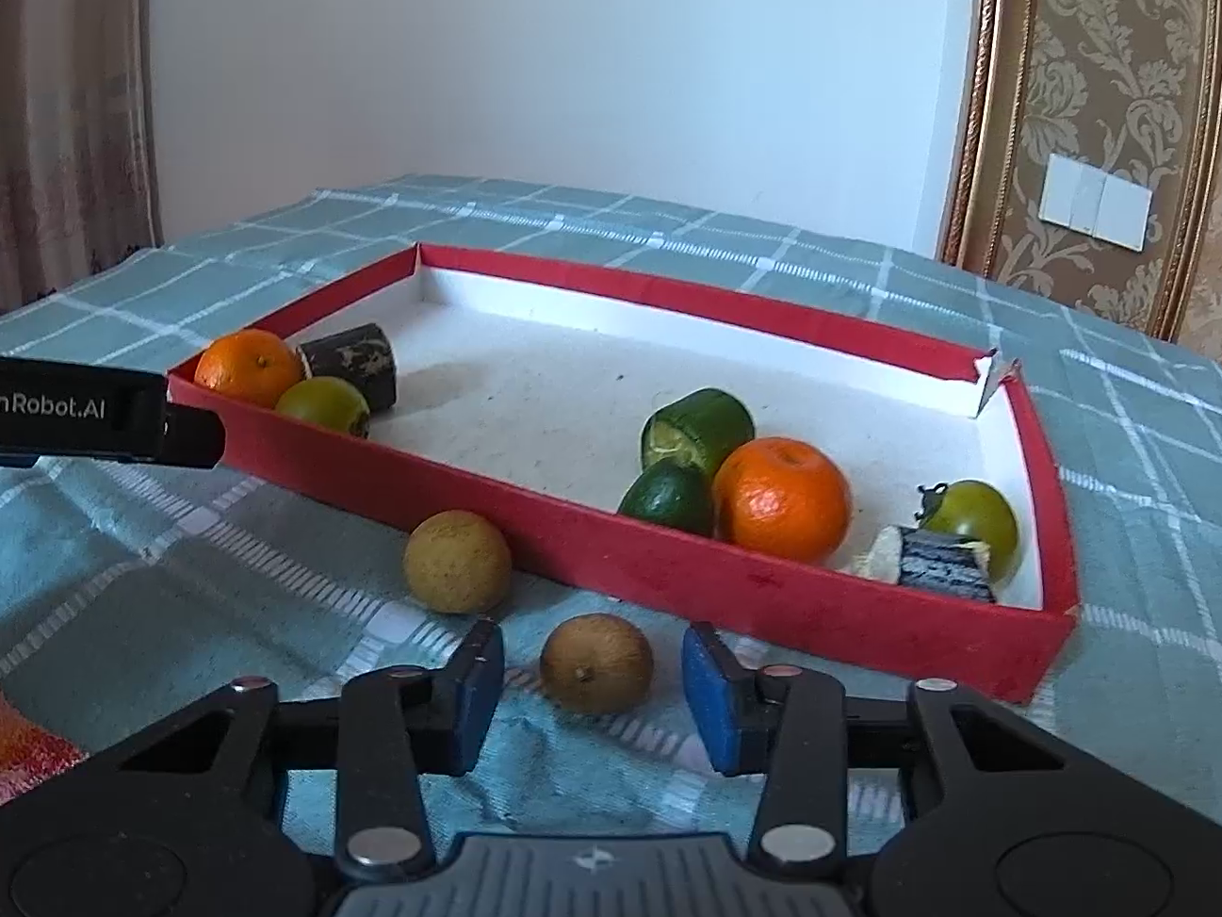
Question: If a person carried the red box @ [591, 319] to the small brown fruit @ [596, 660], would they be moving it farther from the camera or closer to the camera?
Answer: Closer

Question: With the gripper fingers opening to 38 mm, is the small brown fruit @ [596, 660] narrow enough to fit between them? (Y/N)
Answer: Y

Question: To get to the red box @ [591, 319], does the small brown fruit @ [596, 660] need to travel up or down in the frame?
Answer: Up

